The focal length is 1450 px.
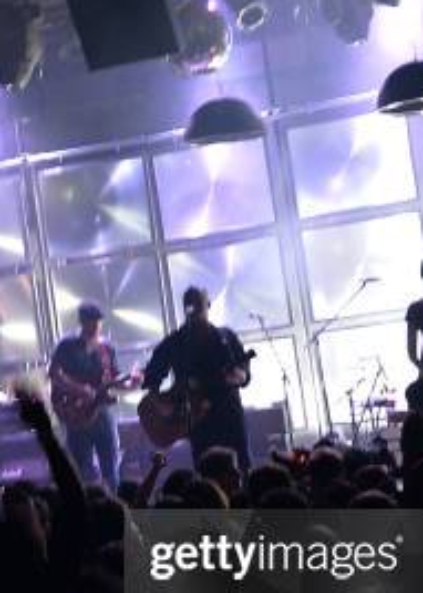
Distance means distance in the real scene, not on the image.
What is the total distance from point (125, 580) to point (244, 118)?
25.3 feet

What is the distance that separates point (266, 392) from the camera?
46.5 ft

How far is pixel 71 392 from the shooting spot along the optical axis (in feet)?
37.9

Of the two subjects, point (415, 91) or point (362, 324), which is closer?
point (415, 91)

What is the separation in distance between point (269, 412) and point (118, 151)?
349 centimetres

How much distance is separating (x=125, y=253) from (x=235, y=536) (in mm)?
10232

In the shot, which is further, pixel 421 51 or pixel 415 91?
pixel 421 51

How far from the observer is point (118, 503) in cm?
529

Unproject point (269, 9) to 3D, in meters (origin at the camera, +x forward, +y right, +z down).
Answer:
(13.70, 0.54, -2.69)

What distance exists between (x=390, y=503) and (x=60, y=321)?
990 centimetres

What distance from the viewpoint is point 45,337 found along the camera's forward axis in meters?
14.4

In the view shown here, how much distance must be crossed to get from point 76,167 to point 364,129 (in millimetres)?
2918

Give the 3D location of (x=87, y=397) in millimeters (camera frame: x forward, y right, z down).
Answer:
(11515, -990, 805)

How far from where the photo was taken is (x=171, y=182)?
568 inches

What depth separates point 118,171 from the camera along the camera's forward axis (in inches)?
573

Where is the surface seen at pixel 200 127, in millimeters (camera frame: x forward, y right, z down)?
(11526, -88, -1341)

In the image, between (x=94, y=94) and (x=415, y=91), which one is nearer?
(x=415, y=91)

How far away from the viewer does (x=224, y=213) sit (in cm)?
1437

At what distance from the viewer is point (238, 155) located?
566 inches

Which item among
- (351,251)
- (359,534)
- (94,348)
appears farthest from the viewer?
(351,251)

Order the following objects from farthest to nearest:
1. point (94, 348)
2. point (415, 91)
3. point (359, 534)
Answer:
point (94, 348)
point (415, 91)
point (359, 534)

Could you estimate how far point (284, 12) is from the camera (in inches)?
548

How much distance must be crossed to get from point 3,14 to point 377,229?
4854mm
